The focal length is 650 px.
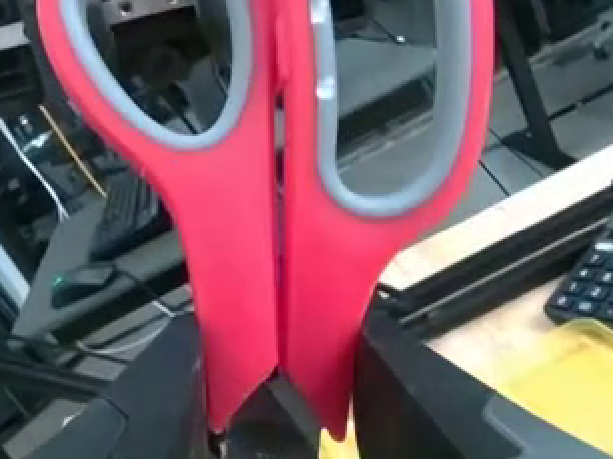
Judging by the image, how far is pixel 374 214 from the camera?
3.87 inches

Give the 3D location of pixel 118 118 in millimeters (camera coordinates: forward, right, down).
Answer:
(94, -28, -17)

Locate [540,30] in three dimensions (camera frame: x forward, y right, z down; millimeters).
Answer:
(3552, 1204, -1039)

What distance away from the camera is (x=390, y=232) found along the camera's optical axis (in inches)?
3.91

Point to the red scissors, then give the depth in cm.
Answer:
(258, 272), 9.6 cm

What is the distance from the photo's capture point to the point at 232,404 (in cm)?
9.8

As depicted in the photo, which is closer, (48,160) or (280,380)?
(280,380)

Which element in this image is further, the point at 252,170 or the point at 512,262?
the point at 512,262

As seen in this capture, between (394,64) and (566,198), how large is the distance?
15.39 inches

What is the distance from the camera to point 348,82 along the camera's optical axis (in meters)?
1.060

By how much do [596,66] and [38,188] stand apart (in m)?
2.974

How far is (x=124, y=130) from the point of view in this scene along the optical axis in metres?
0.095

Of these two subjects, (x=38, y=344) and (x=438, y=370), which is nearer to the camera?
(x=438, y=370)

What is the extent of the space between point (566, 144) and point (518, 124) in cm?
41.4

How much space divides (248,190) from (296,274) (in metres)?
0.014

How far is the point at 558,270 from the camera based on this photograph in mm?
635

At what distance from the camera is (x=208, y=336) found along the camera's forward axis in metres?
0.096

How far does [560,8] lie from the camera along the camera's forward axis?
3555 millimetres
